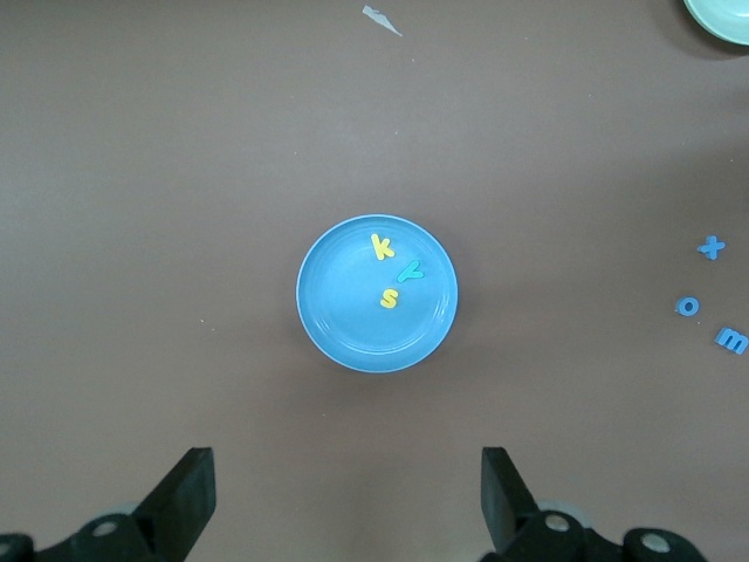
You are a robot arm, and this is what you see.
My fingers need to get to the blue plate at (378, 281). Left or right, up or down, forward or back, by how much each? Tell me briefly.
You'd move 10 mm right, 32 mm up and 410 mm forward.
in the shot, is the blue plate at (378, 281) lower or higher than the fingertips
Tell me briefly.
In the shot, the blue plate at (378, 281) appears higher than the fingertips.
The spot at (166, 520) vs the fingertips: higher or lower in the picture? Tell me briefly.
The spot at (166, 520) is lower in the picture.
